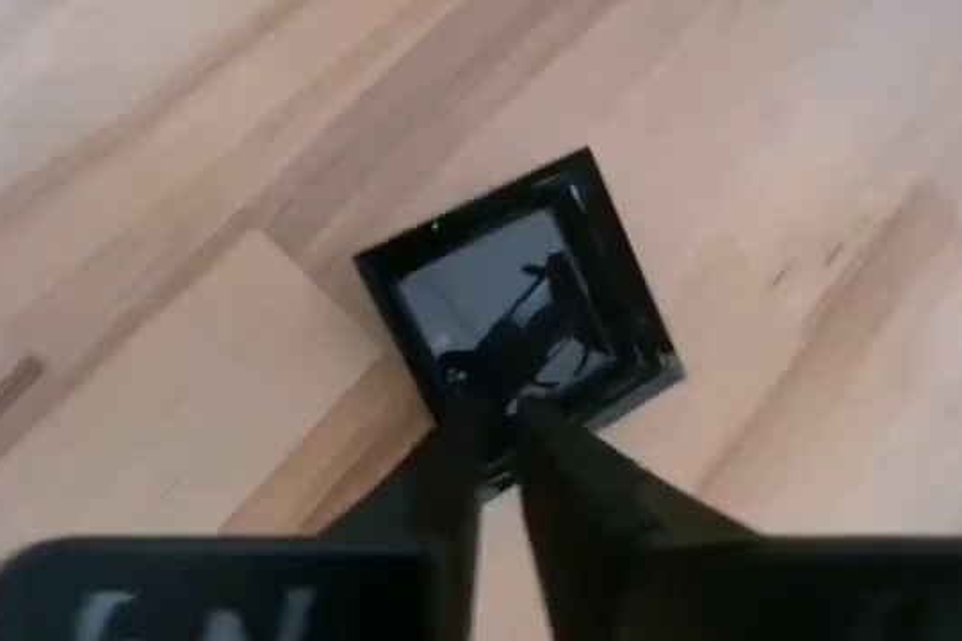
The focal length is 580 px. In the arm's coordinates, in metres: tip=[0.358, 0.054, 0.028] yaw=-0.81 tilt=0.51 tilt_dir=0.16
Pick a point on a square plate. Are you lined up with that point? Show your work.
Square plate: at (517, 294)
Where the gripper would land: (448, 412)
Offset right in the image ≈ 0.011 m
Offset up in the image ≈ 0.026 m
Image right, in the arm's axes = (cos(yaw), sin(yaw)) = (cos(-0.81), sin(-0.81)) = (0.689, -0.724)
Image up, in the arm's axes = (-sin(yaw), cos(yaw)) = (0.724, 0.689)
Move = offset right * image right + offset up * image up = 0.011 * (0.689, -0.724) + 0.026 * (0.724, 0.689) = (0.026, 0.010) m
Target = tip + move = (0.358, 0.054) + (0.026, 0.010) = (0.384, 0.064) m
Distance to move = sqrt(0.026^2 + 0.010^2) = 0.028 m
Lined up (within 0.02 m)? 0.028 >= 0.02, so no
